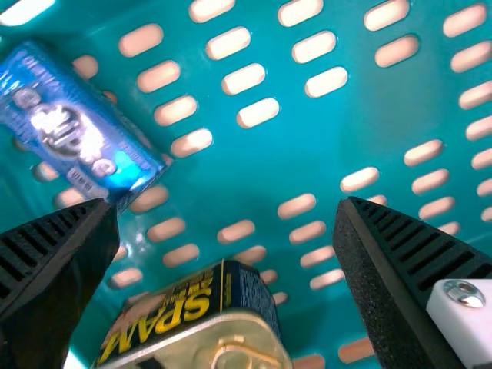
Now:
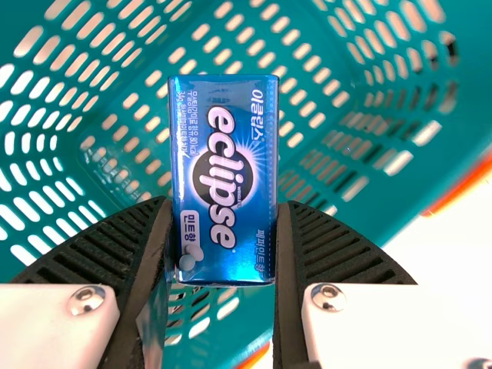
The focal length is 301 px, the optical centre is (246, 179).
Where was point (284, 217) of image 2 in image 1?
on the gripper
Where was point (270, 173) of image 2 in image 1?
moved
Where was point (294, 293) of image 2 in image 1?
on the gripper
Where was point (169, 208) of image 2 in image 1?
on the gripper
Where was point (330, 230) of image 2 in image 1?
on the gripper
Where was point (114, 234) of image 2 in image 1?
on the gripper
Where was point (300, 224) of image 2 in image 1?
on the gripper
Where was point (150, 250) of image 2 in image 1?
on the gripper
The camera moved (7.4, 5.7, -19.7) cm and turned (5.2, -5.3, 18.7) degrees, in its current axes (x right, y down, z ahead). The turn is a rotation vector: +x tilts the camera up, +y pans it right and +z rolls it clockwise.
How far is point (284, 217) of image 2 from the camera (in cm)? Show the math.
Match in image 1: it moves with the camera, so can't triangulate
Estimated depth ≈ 10.9 cm
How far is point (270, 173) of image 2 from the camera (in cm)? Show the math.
Match in image 1: it moved, so can't triangulate
Estimated depth ≈ 10.8 cm
